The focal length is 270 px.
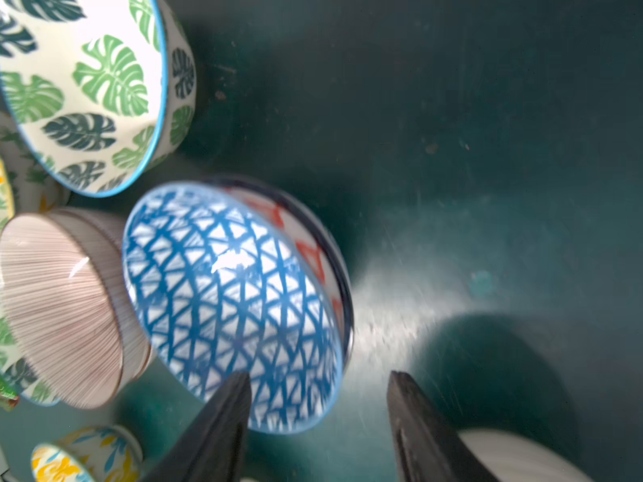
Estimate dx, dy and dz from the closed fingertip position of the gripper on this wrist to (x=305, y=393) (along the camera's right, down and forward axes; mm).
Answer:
(-4, 18, 32)

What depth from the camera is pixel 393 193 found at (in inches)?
6.06

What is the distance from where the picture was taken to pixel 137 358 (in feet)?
0.507

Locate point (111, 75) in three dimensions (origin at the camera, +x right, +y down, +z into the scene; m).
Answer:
(-0.139, -0.102, 0.170)

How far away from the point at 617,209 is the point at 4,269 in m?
0.346

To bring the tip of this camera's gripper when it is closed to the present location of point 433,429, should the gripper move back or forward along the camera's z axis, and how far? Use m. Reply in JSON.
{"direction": "back", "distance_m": 0.026}

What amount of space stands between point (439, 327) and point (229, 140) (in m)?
0.170

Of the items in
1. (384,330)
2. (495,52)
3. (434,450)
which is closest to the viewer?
(434,450)

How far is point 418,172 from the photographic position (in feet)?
0.484

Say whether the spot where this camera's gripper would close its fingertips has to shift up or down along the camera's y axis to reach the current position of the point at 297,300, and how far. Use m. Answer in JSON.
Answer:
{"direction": "up", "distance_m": 0.019}

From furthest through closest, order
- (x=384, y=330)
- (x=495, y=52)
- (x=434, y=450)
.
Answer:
(x=384, y=330)
(x=495, y=52)
(x=434, y=450)

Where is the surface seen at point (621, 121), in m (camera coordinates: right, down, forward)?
(0.128, -0.048, 0.121)

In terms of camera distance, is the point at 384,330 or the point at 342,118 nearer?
the point at 342,118

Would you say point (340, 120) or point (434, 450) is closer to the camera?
point (434, 450)

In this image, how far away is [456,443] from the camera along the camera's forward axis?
0.067 metres

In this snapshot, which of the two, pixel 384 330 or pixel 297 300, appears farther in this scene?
pixel 384 330

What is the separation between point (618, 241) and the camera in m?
0.131

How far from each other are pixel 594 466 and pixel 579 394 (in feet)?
0.141

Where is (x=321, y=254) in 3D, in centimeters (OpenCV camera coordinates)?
(0.0, 0.5, 10.6)

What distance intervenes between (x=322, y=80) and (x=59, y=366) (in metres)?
0.241

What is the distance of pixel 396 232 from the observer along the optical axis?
15.9 centimetres

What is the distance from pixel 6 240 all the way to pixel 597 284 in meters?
0.337

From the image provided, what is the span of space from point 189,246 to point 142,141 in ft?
0.275

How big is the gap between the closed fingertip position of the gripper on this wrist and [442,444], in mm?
44

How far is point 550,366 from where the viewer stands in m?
0.154

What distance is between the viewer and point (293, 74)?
15.3cm

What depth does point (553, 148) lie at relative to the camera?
0.423 ft
